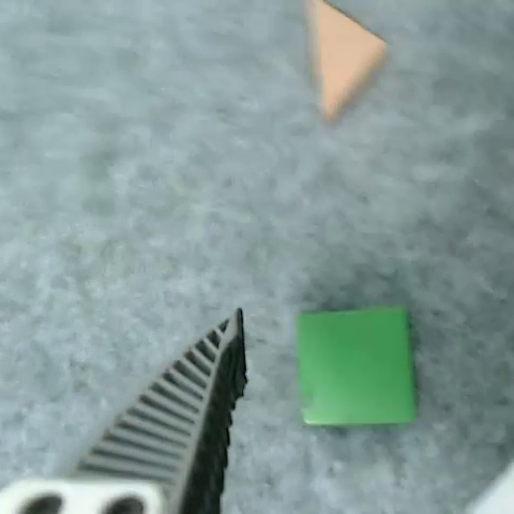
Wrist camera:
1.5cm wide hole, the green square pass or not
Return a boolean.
False
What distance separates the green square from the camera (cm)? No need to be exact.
15cm
